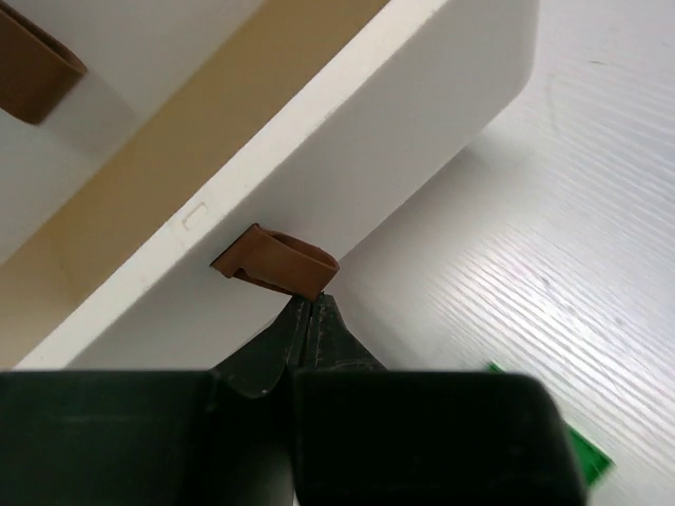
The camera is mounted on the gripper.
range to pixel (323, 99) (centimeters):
12.0
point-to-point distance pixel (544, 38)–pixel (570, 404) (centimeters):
20.9
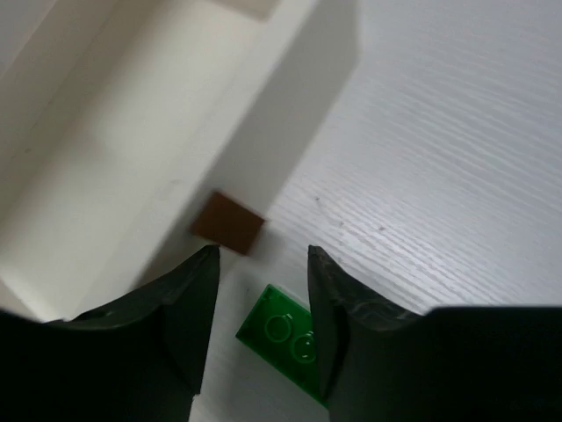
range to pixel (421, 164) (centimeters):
17.8
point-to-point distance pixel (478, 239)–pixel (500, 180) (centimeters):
3.1
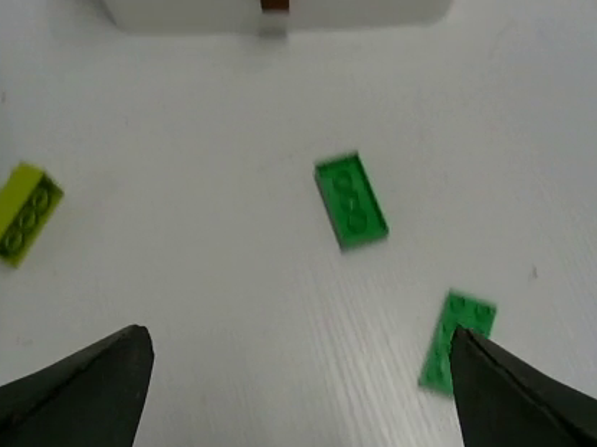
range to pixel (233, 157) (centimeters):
41.1
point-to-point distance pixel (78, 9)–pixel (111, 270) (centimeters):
23.6
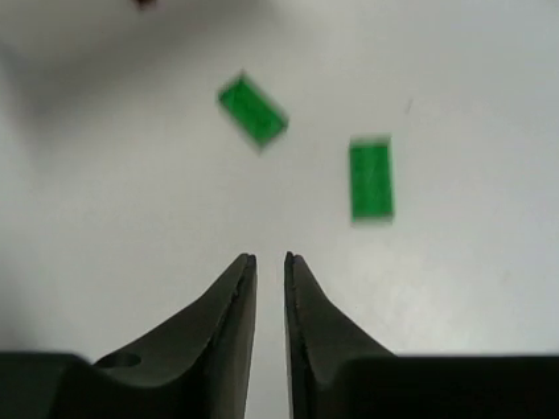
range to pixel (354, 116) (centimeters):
42.0
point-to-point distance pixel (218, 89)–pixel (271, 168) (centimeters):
9.7
